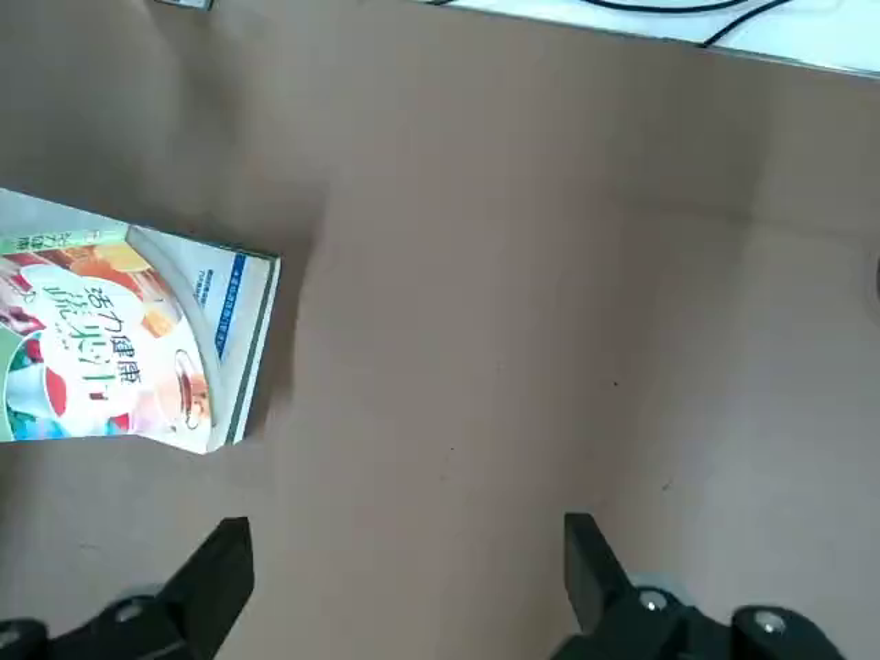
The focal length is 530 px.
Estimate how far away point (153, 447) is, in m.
0.487
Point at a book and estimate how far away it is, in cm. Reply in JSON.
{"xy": [135, 326], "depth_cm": 42.8}
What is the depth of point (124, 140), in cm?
48.5
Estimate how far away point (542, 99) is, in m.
0.467
